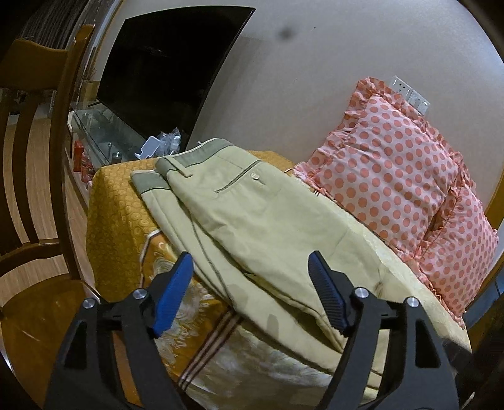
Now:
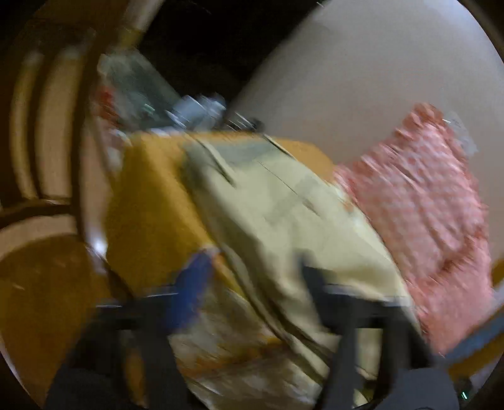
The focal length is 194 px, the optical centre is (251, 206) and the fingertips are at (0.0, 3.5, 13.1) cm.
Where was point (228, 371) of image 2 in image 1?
[204, 359]
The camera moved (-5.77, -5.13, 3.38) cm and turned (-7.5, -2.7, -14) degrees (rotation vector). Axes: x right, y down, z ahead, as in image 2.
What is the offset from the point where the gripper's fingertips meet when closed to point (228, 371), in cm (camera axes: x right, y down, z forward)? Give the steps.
Match in image 1: (204, 359)
Lens distortion: too large to triangulate
Estimated depth ≈ 14.4 cm
Right of the camera ≈ -2.4 cm
Down from the camera ≈ 17.0 cm
From the fingertips = (right, down, depth) - fingertips = (-2.4, 17.0, 14.4) - (0.0, 3.5, 13.1) = (-2.4, 13.5, 1.3) cm
Between the fingers? no
